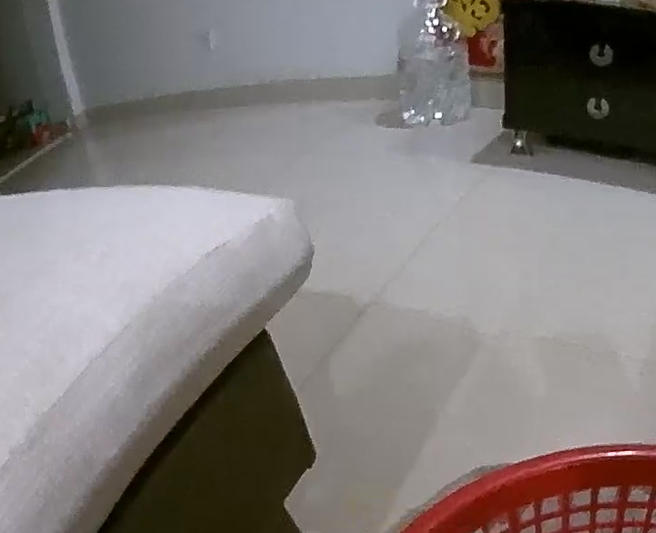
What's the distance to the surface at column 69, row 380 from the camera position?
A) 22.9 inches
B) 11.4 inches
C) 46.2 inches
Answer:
B
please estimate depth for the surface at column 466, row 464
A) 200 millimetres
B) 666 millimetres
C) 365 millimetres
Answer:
B
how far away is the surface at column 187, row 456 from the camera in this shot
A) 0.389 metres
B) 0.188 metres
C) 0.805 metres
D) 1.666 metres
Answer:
A
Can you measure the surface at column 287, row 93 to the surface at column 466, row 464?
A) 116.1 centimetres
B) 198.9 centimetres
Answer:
B
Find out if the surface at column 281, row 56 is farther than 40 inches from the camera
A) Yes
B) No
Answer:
A
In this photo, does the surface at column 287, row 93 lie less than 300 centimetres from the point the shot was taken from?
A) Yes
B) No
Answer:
A
